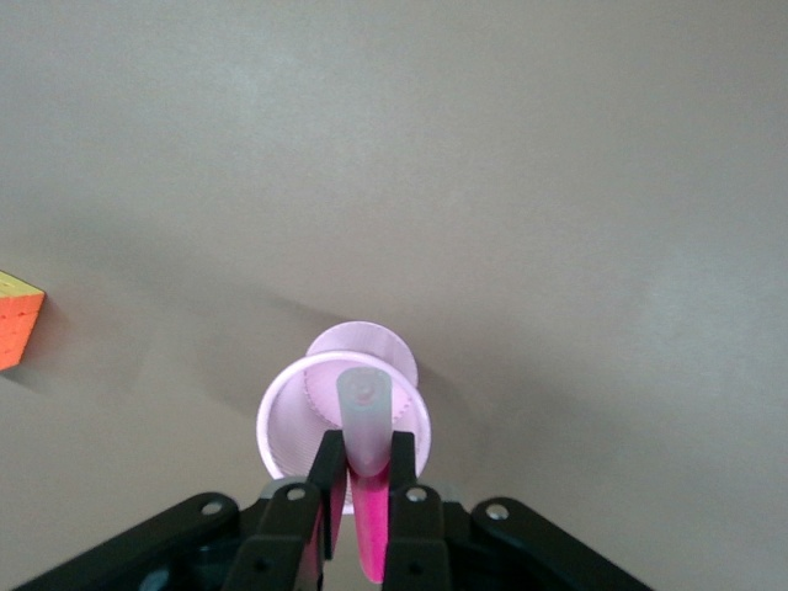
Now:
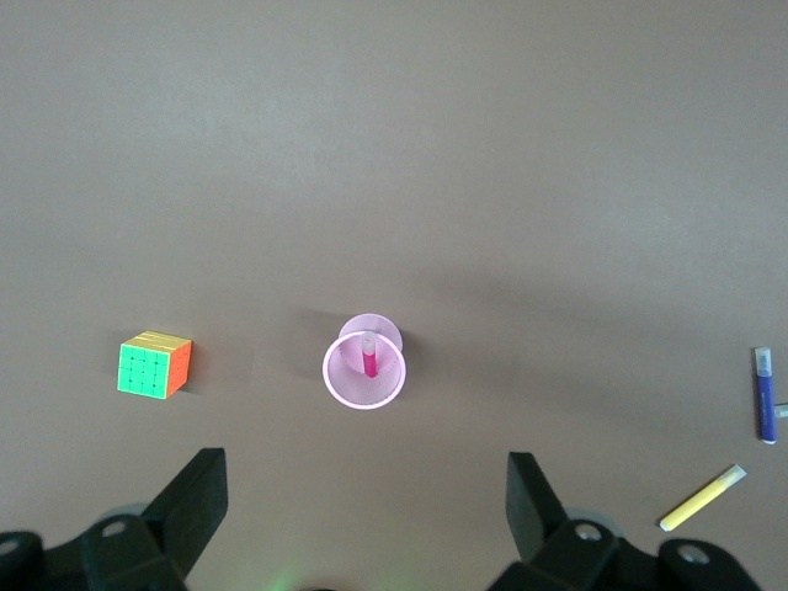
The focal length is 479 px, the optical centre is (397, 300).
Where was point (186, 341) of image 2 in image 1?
[33, 291]
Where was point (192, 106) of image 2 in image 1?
out of view
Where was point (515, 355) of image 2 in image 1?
[600, 455]
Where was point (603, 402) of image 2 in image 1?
[725, 570]
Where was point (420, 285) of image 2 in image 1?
[474, 295]
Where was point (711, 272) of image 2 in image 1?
out of view
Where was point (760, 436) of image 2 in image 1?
out of view
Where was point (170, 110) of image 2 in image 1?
out of view
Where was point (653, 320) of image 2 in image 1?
out of view
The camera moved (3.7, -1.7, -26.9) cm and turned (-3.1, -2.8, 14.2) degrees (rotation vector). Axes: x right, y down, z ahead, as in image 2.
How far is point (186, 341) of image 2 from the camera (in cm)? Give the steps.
Same point in image 1: (33, 291)
Lens distortion: small
With the camera's turn undone = (33, 291) rotated by (3.1, 2.8, -14.2) degrees = (75, 350)
Disparity in x = 75 - 186 = -111 px
Pixels from centre = 75 - 397 = -322 px
Depth = (focal length × move right - pixels from centre × move ahead) / disparity = (479 × 3.7 - (-322) × (-26.9)) / (-111) = (1772.3 - 8661.8) / (-111) = -6889.5 / (-111) = 62.1 cm
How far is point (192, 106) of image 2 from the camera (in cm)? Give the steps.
Same point in image 1: out of view, so can't triangulate
Depth ≈ 56.1 cm
